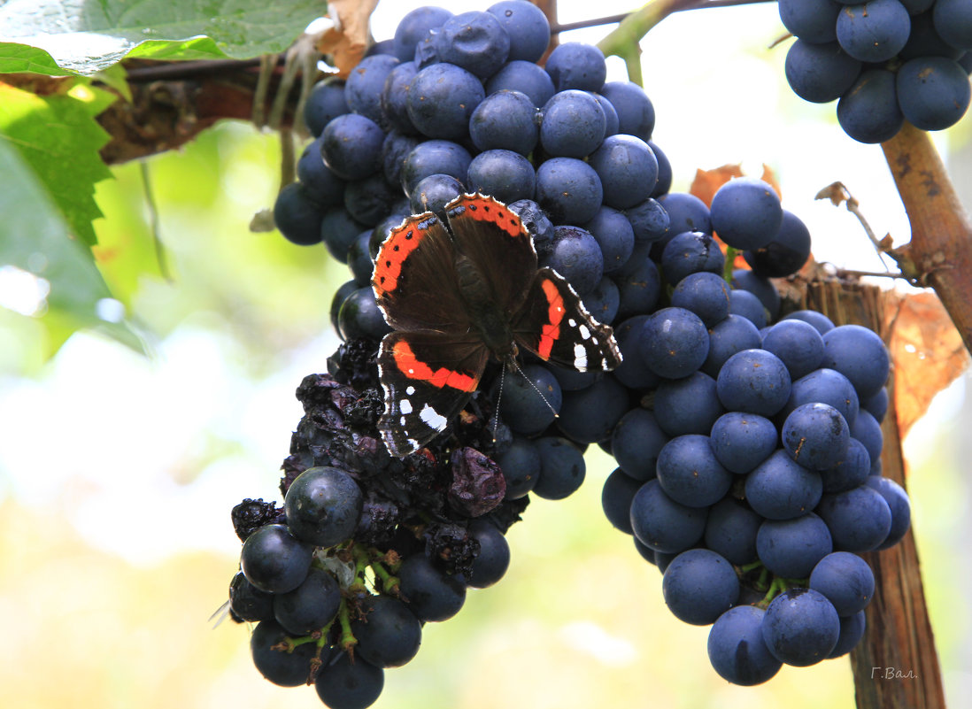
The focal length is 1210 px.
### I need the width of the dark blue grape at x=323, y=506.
1.5cm

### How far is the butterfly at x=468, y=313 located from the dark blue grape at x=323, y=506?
5.2cm

